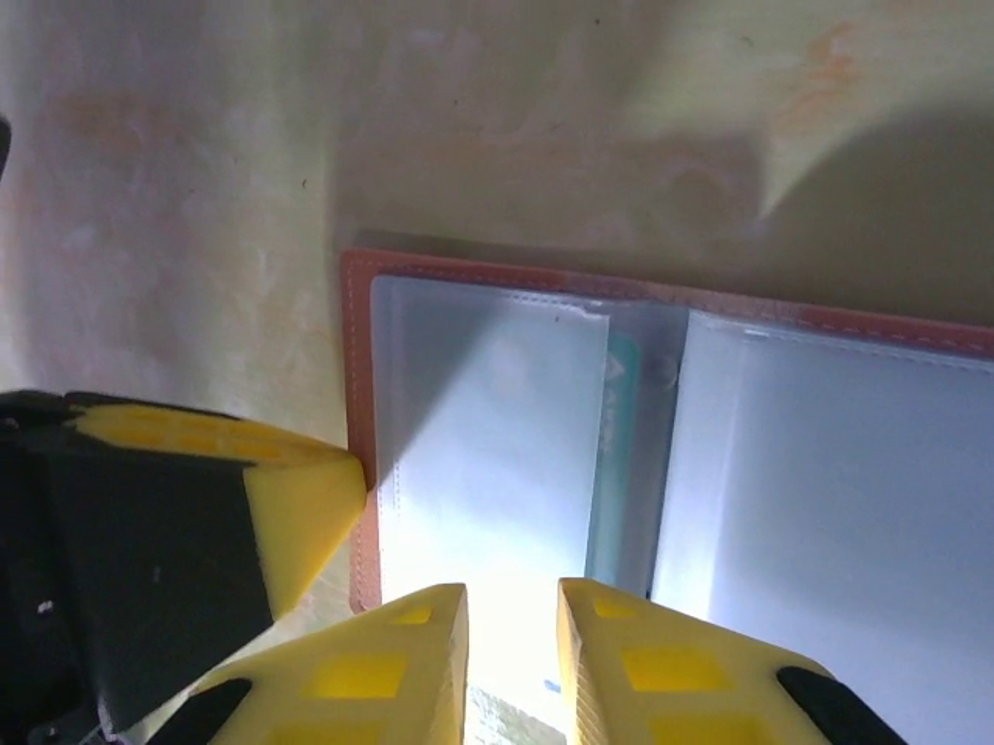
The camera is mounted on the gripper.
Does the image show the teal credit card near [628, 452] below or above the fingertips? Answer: above
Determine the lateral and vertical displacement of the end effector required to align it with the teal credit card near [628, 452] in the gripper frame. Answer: 2.2 centimeters right, 1.1 centimeters up
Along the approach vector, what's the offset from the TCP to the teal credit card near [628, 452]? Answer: 2.8 centimeters
